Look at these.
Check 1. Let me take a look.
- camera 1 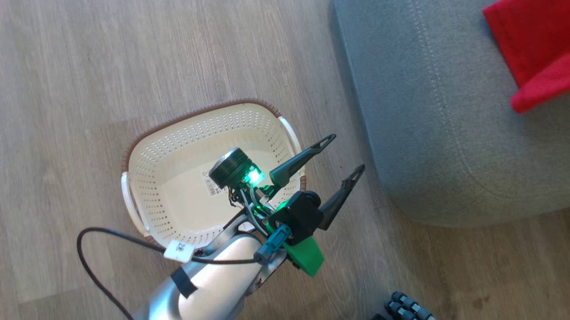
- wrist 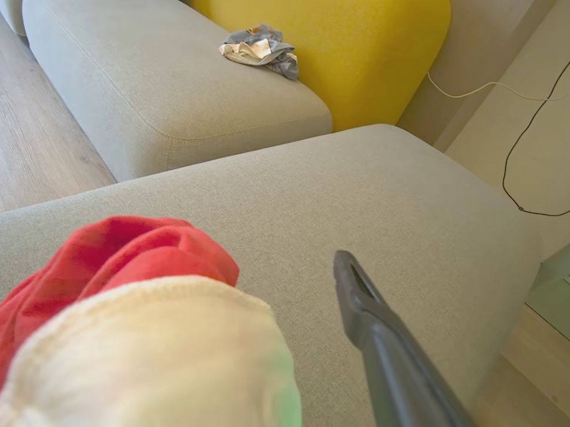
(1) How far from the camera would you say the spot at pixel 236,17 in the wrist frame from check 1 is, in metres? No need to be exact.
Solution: 1.03 meters
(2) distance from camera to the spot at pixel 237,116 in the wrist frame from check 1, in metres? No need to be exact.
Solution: 0.65 meters
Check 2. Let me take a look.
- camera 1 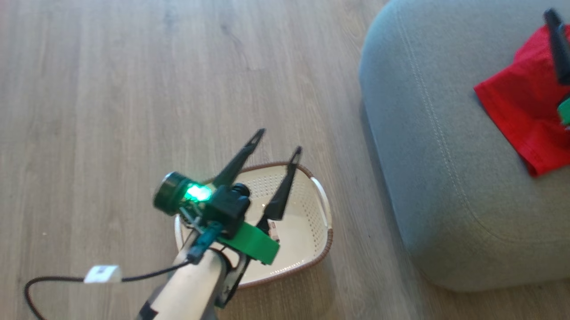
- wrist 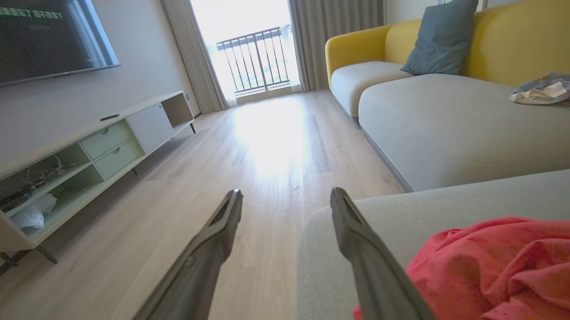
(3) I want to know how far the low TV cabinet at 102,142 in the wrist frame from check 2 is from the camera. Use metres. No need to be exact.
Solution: 1.43 meters
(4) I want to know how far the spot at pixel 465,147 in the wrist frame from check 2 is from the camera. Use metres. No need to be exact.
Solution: 0.59 meters
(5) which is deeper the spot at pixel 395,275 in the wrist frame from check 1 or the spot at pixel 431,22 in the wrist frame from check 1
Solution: the spot at pixel 431,22 in the wrist frame from check 1
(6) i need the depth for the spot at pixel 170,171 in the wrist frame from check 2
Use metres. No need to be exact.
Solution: 1.75 meters
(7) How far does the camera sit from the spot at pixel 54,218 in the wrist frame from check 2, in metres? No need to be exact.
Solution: 1.12 meters
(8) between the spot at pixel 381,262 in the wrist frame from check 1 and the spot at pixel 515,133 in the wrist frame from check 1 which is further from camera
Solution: the spot at pixel 515,133 in the wrist frame from check 1
